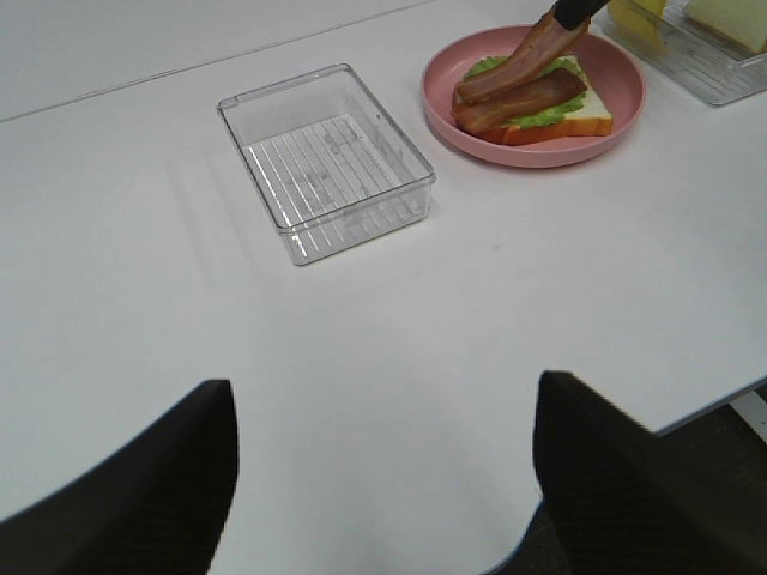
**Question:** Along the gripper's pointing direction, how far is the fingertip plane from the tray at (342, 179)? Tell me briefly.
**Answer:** Close to 43.2 cm.

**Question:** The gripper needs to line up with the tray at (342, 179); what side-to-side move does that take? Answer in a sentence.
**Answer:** It's 3.0 cm left.

